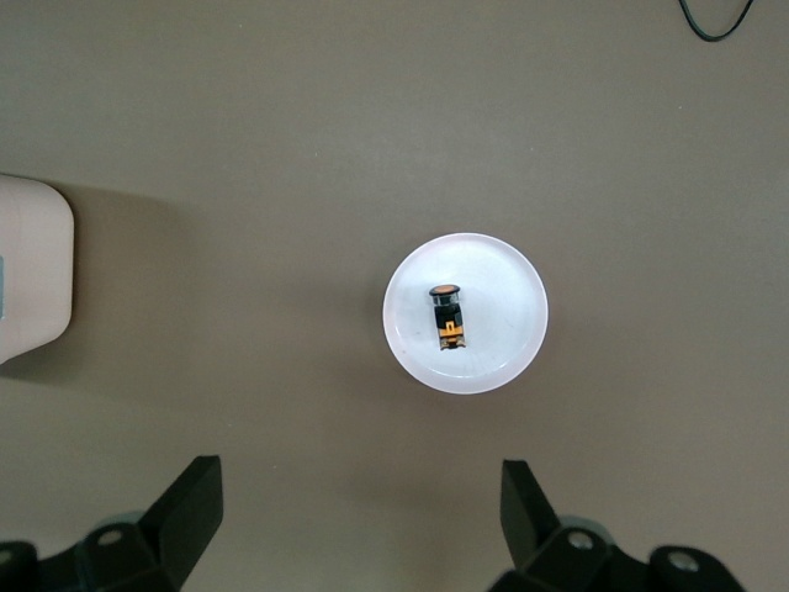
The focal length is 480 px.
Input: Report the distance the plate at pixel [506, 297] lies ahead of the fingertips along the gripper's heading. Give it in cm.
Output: Approximately 38 centimeters.
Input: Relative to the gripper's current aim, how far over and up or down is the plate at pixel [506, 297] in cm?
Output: Right: 14 centimeters, up: 2 centimeters.
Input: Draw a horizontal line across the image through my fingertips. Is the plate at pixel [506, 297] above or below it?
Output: Above.
